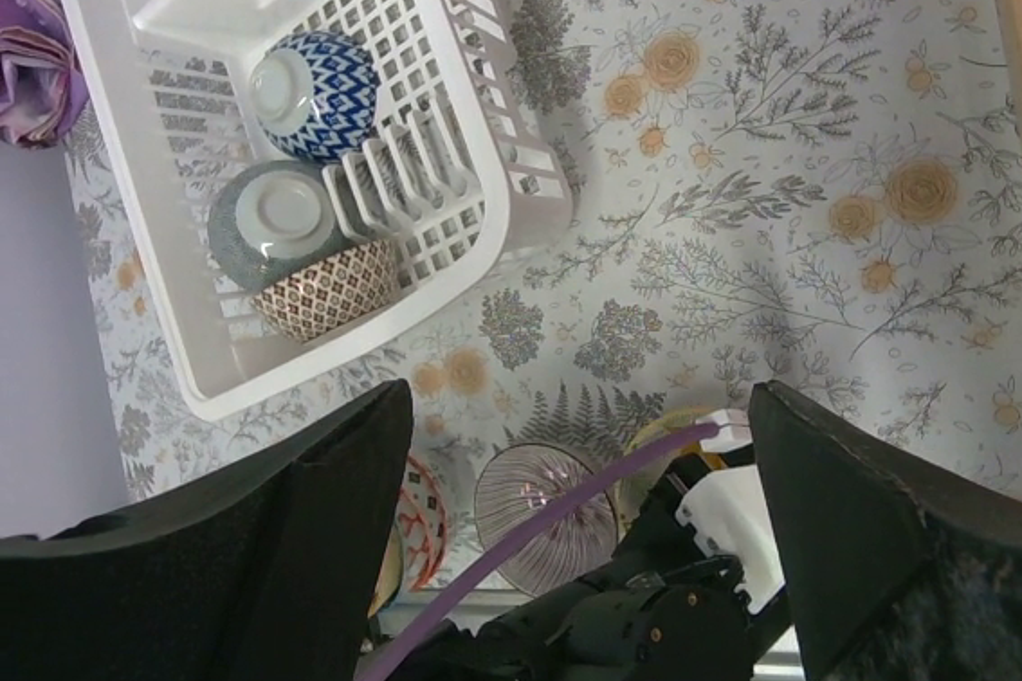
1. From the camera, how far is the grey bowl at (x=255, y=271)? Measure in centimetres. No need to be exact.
54
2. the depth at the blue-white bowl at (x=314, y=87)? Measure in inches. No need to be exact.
22
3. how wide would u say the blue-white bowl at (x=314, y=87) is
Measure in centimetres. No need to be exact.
10
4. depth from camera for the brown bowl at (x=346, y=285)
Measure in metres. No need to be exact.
0.50
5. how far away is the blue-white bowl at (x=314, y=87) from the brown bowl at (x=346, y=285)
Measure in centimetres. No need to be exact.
17
